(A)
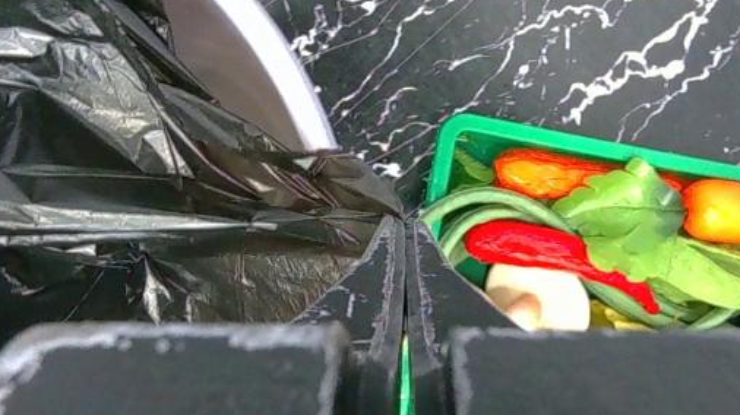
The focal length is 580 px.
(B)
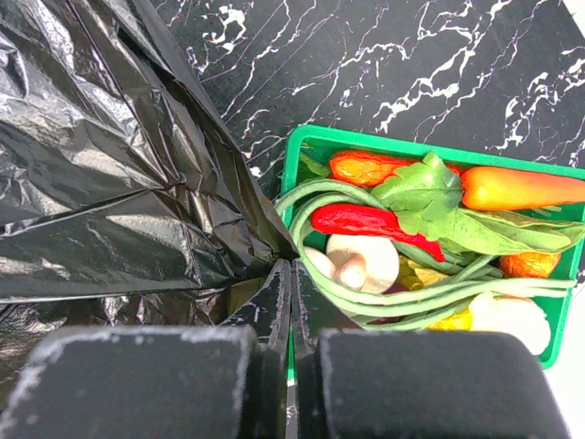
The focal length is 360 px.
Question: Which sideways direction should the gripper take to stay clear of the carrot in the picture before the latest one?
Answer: left

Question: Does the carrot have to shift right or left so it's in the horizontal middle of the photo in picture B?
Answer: left

